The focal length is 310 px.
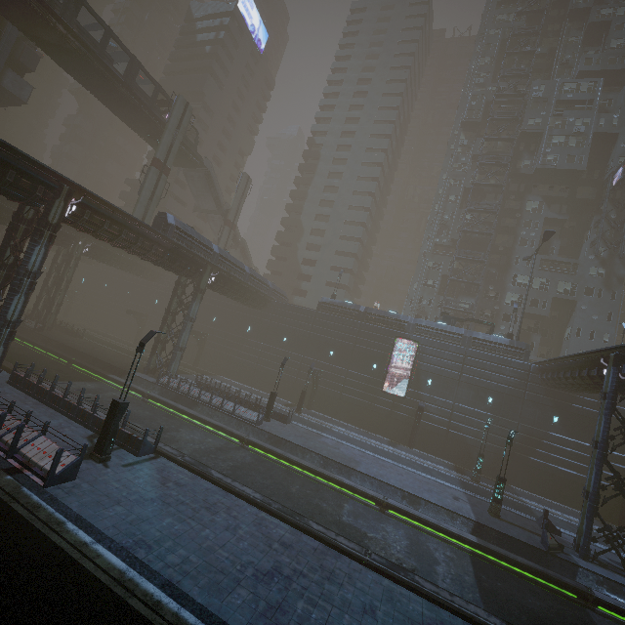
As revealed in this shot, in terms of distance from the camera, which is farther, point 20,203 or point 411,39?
point 411,39

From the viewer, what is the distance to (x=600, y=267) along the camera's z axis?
43.5 meters

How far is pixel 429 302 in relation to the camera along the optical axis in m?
50.0

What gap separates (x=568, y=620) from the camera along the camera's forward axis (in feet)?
44.2

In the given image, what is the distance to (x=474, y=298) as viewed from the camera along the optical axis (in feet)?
153

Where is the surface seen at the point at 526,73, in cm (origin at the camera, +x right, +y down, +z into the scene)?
(3425, -3816, 4994)

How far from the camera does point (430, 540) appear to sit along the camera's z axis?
16844 millimetres

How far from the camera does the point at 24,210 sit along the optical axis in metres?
19.2

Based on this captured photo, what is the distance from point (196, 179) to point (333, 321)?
29211 millimetres

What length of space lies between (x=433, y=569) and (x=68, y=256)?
151 feet

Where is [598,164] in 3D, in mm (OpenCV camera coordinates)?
(42304, -21911, 46281)

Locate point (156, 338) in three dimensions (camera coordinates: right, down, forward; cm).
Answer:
(-1530, 254, 3070)

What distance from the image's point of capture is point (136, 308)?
50.7 meters

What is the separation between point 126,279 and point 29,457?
4792 cm

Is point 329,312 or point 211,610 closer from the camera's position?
point 211,610

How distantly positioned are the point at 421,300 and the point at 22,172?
4758cm

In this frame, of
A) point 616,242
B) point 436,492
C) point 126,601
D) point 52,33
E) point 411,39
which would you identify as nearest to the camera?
point 126,601

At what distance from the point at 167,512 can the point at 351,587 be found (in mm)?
6607

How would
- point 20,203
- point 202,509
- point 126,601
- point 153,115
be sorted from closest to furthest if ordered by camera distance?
point 126,601, point 202,509, point 20,203, point 153,115

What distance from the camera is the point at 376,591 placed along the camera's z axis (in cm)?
1011

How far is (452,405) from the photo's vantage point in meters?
33.1

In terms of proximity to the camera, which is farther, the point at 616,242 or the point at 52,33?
the point at 616,242

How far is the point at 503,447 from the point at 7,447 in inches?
1455
